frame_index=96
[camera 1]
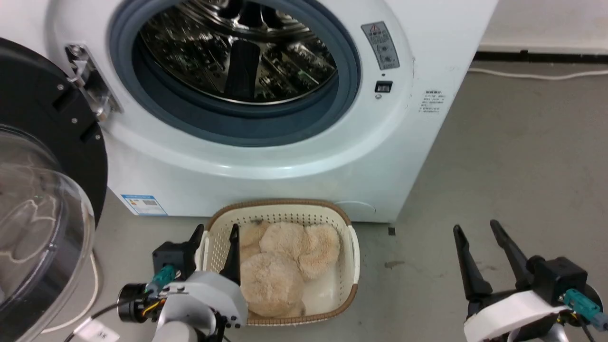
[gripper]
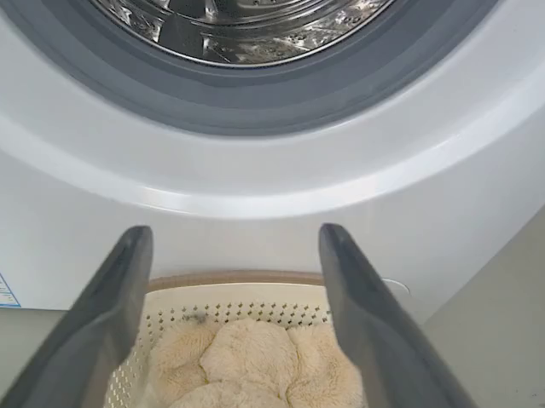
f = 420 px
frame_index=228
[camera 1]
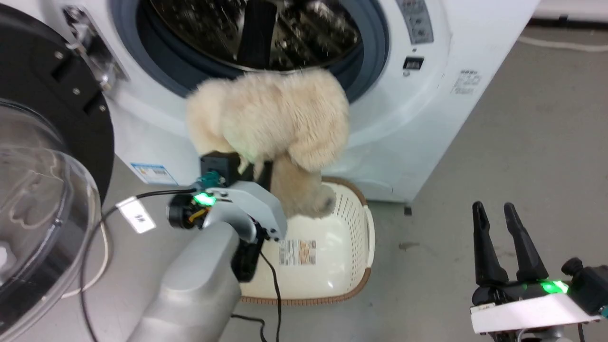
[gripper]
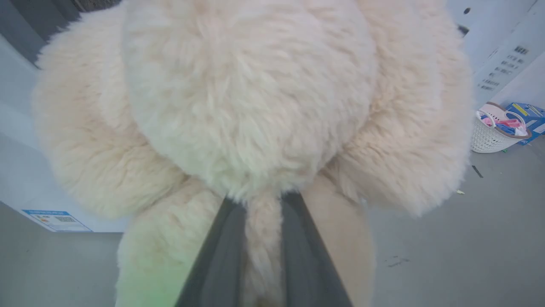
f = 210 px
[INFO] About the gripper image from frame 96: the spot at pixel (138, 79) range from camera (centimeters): 30.0
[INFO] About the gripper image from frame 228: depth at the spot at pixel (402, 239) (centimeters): 59.1
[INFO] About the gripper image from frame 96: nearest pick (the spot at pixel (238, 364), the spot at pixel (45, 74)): spot at pixel (45, 74)
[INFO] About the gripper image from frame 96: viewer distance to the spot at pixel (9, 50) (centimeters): 27.1
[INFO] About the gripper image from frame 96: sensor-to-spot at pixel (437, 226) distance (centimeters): 40.9
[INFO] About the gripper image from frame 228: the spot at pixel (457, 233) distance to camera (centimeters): 64.1
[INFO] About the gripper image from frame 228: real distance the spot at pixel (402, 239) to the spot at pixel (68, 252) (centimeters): 81.6
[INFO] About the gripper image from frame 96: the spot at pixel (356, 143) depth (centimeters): 35.0
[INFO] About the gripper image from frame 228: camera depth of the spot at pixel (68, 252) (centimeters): 39.3
